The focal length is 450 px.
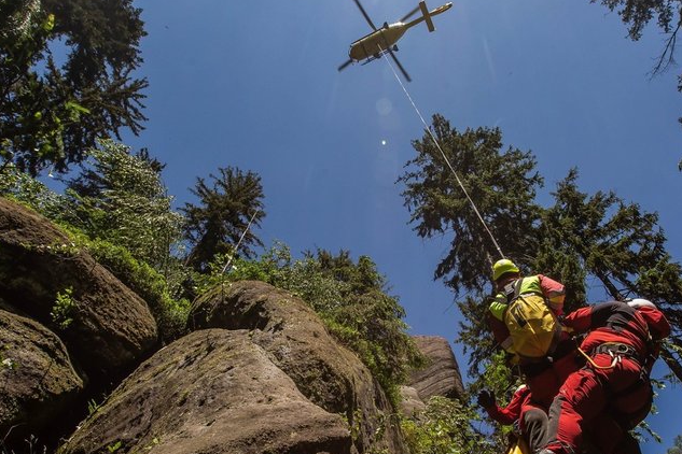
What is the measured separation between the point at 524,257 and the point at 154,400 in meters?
10.7

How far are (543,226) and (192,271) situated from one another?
384 inches

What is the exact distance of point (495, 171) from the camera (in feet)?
50.1

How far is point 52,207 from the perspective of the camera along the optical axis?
29.1ft

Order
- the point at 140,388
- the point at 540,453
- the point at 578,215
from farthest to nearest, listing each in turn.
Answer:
1. the point at 578,215
2. the point at 140,388
3. the point at 540,453

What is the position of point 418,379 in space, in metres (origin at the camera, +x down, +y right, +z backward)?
(5.58, 2.86, -15.61)

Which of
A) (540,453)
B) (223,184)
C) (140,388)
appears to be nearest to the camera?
(540,453)

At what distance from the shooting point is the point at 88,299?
641cm

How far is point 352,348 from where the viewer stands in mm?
7349

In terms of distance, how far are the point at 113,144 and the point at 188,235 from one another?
375 centimetres

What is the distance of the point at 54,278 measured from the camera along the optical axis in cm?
623

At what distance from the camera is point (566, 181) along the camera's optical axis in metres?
13.4

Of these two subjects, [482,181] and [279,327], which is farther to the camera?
[482,181]

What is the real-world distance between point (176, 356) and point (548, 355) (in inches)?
177

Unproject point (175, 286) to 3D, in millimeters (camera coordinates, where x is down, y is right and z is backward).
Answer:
(1192, -3123, -8868)

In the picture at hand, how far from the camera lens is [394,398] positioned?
750 centimetres

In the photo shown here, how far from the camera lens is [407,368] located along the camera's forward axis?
28.7ft

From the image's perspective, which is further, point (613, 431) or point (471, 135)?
point (471, 135)

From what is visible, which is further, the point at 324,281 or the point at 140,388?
the point at 324,281

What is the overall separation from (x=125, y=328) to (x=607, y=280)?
11314 mm

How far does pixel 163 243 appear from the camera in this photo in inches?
365

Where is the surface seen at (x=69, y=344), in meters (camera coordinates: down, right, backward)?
(1.57, -3.50, -6.11)

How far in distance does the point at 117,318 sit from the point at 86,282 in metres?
0.64
